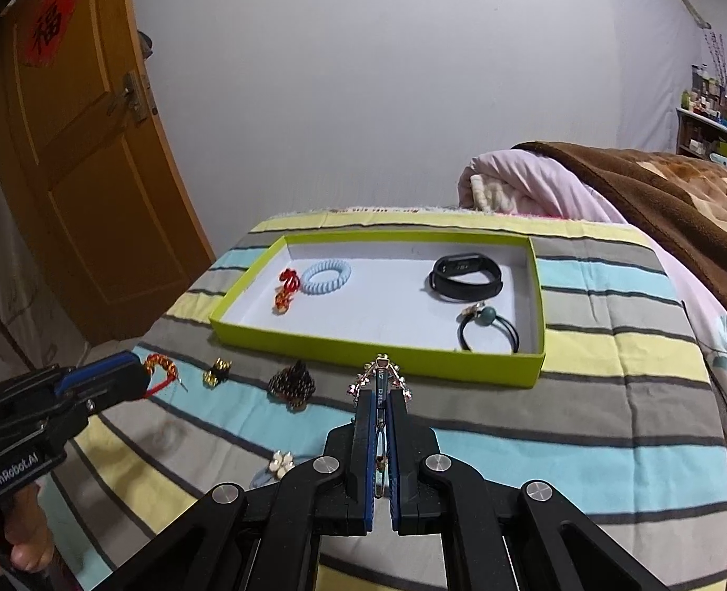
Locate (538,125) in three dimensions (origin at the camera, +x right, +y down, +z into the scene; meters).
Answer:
(0.775, -0.785, 1.161)

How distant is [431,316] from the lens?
266 millimetres

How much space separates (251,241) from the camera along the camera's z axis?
470 mm

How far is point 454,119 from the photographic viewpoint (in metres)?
1.15

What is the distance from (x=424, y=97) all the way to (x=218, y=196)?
3.084 ft

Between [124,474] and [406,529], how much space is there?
26.5cm

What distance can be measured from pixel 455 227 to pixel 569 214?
238 mm

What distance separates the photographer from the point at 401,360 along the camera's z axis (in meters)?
0.21

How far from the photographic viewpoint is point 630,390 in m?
0.16

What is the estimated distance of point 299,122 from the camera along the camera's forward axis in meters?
1.11

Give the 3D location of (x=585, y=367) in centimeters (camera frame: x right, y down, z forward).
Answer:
(16.1, 5.0, 19.1)

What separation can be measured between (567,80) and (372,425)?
167.3 cm

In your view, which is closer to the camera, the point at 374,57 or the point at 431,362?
the point at 431,362

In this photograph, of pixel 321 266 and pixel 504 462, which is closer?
pixel 504 462

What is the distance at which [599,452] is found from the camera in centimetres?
14.1

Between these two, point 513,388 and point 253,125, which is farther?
point 253,125

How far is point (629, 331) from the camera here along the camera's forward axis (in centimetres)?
19.9

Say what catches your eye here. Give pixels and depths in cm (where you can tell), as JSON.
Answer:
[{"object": "lime-green tray", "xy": [380, 347]}, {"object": "striped bedspread", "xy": [564, 455], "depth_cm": 14.9}, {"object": "flower hair tie", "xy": [280, 463]}, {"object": "crystal chain", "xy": [380, 379]}]
